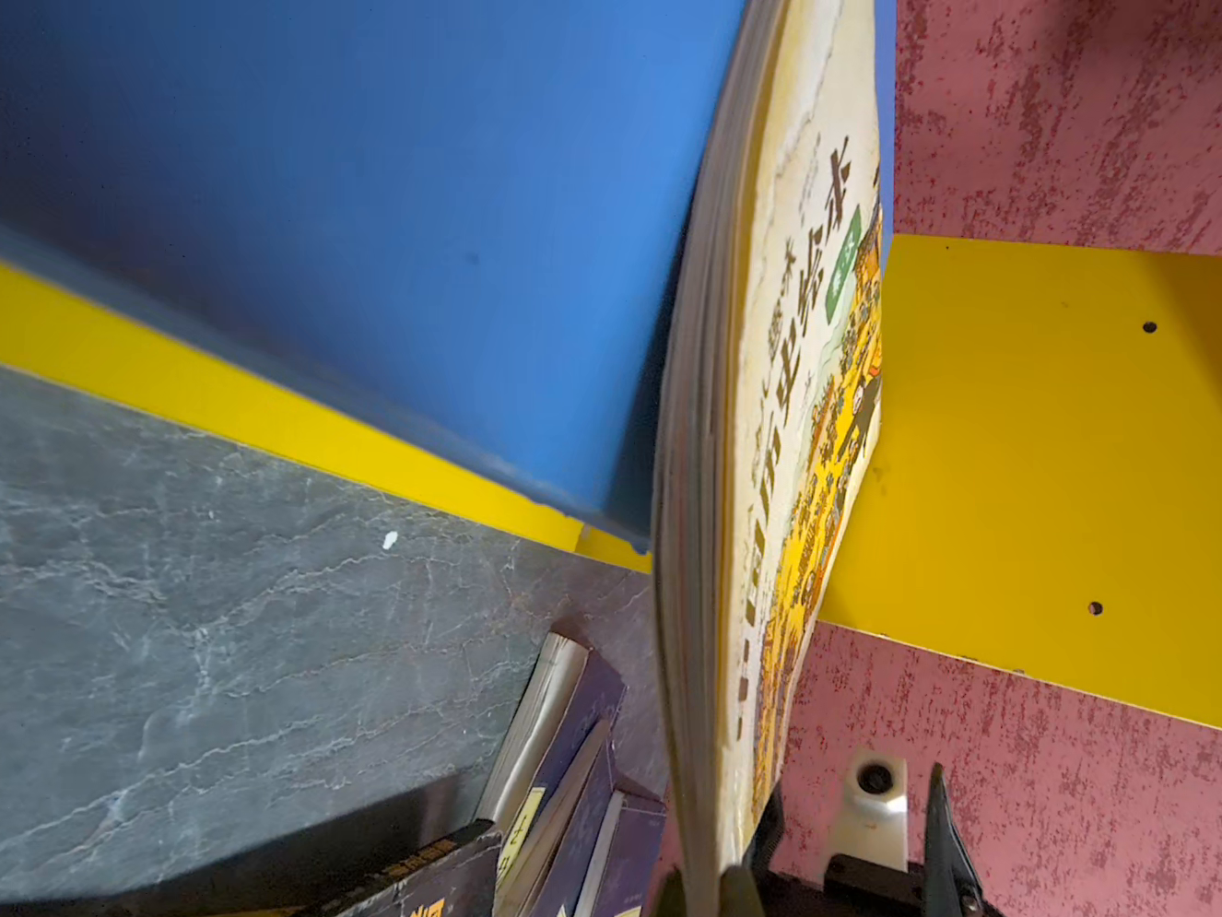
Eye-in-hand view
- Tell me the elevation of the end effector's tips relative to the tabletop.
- around 17.0 cm
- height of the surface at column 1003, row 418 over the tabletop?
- around 21.7 cm
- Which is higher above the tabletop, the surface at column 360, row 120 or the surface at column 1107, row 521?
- the surface at column 1107, row 521
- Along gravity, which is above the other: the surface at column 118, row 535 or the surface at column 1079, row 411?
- the surface at column 1079, row 411
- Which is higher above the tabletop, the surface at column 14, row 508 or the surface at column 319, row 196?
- the surface at column 319, row 196
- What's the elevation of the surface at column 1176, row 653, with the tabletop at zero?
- around 30.5 cm
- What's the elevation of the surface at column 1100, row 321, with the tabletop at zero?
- around 25.0 cm
